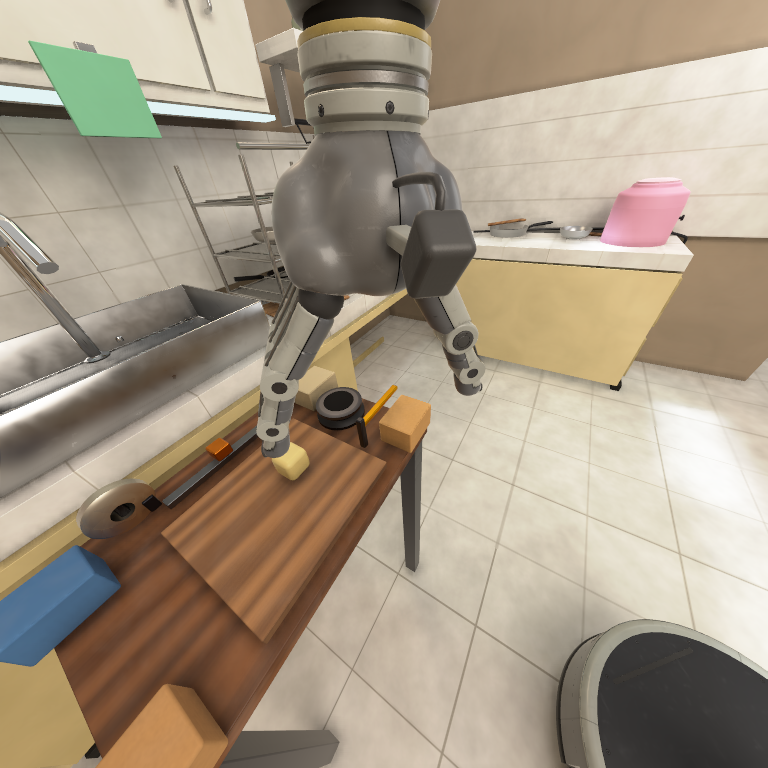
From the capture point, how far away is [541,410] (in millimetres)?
1788

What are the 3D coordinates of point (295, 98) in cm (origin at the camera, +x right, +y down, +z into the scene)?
(-50.2, -162.1, 154.0)

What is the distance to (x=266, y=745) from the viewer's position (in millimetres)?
429

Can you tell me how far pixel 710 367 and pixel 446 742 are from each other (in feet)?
8.784

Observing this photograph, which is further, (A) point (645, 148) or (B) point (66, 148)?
(A) point (645, 148)

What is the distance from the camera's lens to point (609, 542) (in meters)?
1.158

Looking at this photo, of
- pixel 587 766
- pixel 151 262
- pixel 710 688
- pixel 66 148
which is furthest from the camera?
pixel 151 262

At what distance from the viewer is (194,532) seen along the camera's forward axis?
1.465ft

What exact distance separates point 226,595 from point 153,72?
4.824ft

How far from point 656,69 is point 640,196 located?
1.992ft

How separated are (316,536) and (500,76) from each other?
102.54 inches

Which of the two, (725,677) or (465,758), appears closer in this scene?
(725,677)

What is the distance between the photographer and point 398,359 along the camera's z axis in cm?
238.9

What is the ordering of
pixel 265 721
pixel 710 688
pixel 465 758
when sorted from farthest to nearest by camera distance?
pixel 265 721 → pixel 465 758 → pixel 710 688

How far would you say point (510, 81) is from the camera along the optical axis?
1662mm

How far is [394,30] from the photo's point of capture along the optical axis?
0.102m

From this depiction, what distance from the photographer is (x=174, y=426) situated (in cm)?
68.8

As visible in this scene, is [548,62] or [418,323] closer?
[548,62]

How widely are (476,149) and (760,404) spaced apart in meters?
2.463

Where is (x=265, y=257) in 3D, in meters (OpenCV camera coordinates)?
(-0.466, -0.498, 1.067)

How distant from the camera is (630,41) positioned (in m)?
1.377

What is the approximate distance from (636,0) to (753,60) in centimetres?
60.1

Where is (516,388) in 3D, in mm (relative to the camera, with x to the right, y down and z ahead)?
(966, 33, 1977)
